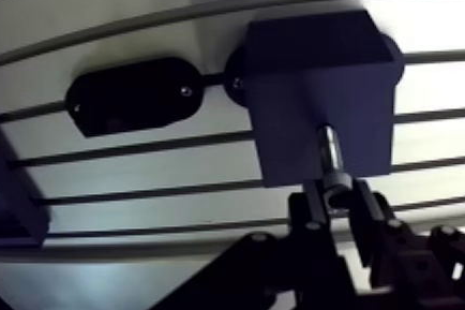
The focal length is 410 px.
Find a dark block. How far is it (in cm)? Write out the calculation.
Location: (309, 79)
Opposite edges: (244, 105), (394, 89)
Apparent size = √((394 - 244)² + (105 - 89)²) = 151 px
Real size ≈ 7.5 cm
Depth = focal length · real size / apparent size = 410 · 7.5 / 151 = 20.4 cm
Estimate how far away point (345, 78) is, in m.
0.191
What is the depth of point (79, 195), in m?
0.358
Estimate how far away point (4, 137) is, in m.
0.305
